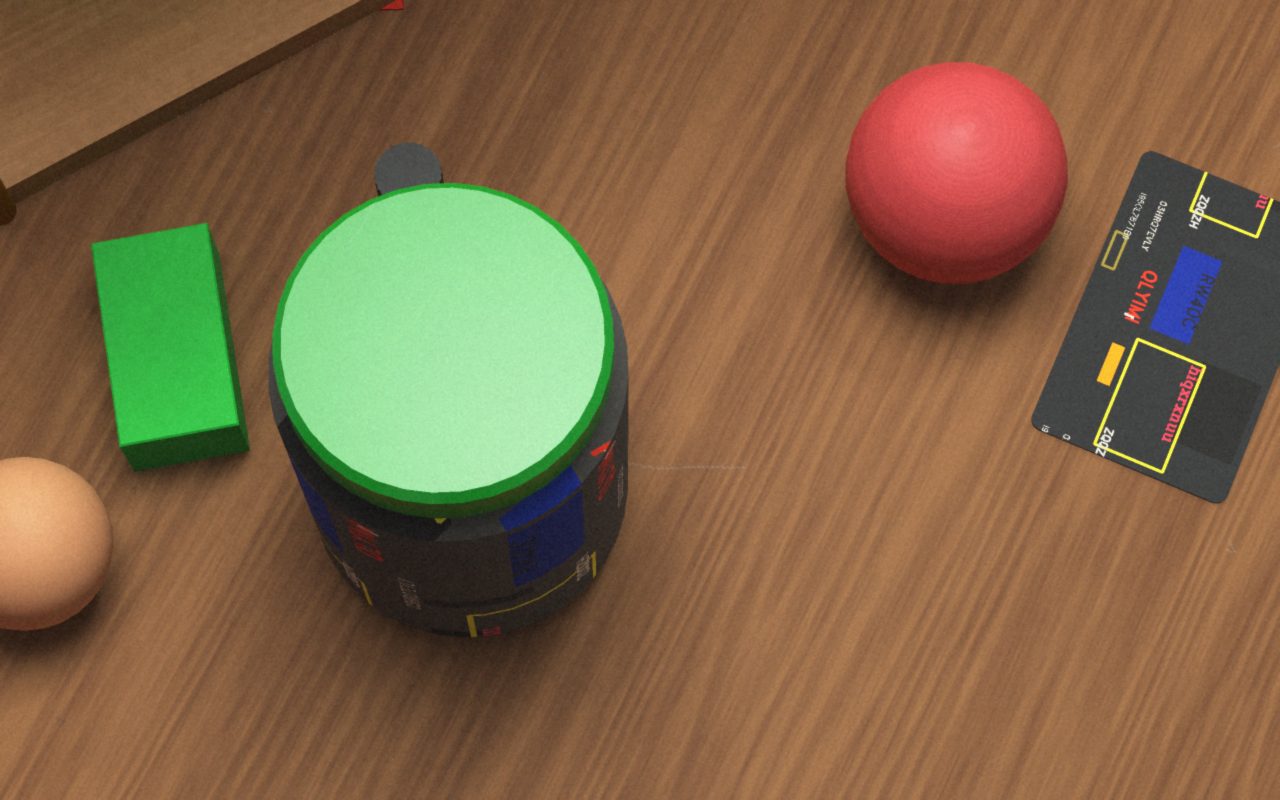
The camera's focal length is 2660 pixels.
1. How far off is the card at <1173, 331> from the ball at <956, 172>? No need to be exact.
approximately 85 millimeters
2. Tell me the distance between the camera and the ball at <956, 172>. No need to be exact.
approximately 656 millimeters
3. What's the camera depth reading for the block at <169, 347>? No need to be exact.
approximately 674 millimeters
